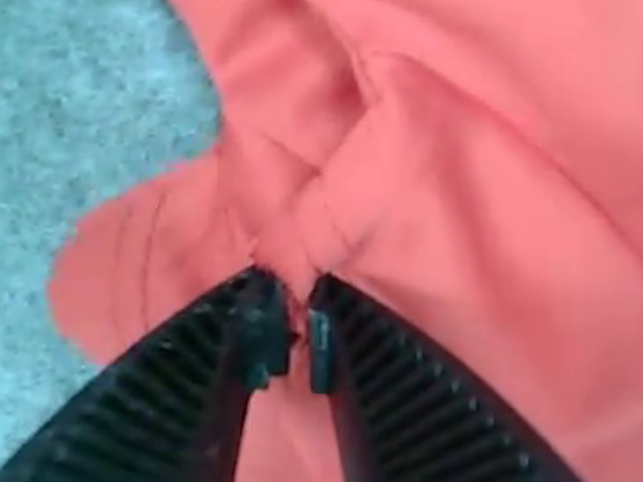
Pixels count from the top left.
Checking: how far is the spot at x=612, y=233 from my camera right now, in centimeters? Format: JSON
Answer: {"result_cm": 14.6}
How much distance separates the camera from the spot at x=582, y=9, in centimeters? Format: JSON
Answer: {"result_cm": 13.0}
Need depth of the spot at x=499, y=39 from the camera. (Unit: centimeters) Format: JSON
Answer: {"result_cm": 13.4}
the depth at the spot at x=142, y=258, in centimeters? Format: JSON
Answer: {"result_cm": 15.7}
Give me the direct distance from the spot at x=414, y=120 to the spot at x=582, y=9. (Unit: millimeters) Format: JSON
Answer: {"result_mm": 33}
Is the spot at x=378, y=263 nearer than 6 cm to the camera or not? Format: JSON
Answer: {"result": false}
